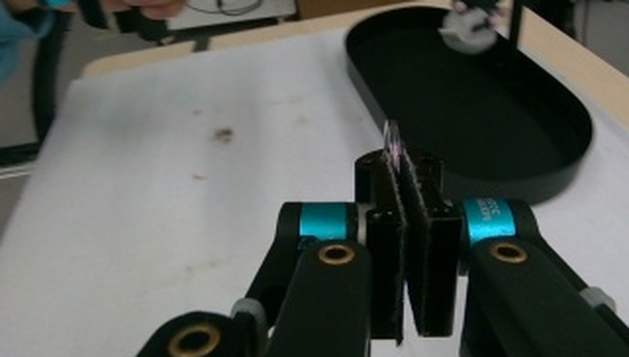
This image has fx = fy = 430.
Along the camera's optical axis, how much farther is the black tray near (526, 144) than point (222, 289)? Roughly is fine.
Seen from the camera, the black tray near (526, 144) lies further off than point (222, 289) by about 6 centimeters.

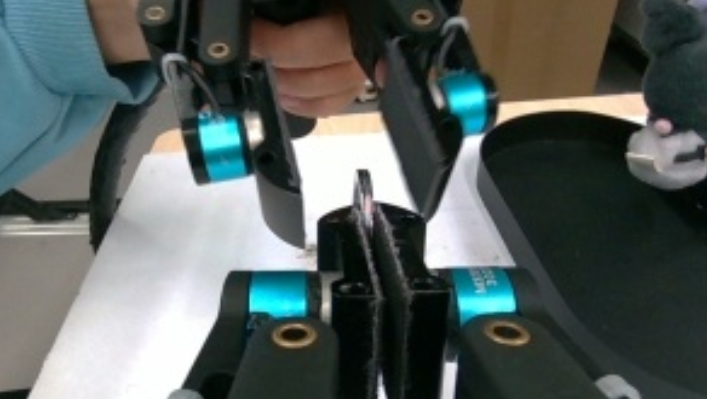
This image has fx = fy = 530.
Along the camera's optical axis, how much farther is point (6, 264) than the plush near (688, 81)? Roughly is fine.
Seen from the camera, point (6, 264) lies further off than the plush near (688, 81) by about 118 centimeters.

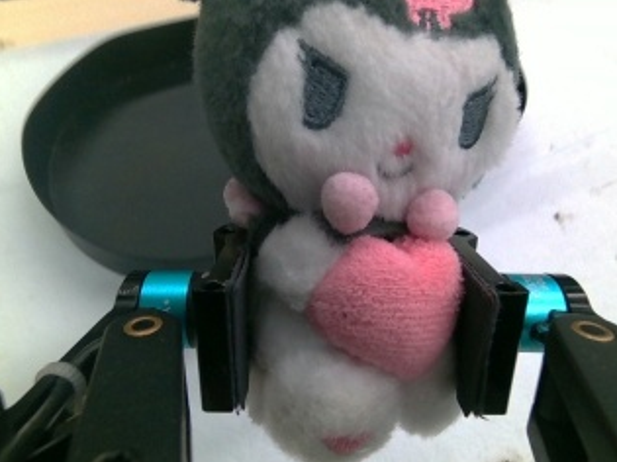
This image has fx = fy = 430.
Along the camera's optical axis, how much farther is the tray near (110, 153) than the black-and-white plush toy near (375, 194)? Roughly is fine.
Seen from the camera, the tray near (110, 153) lies further off than the black-and-white plush toy near (375, 194) by about 16 centimeters.

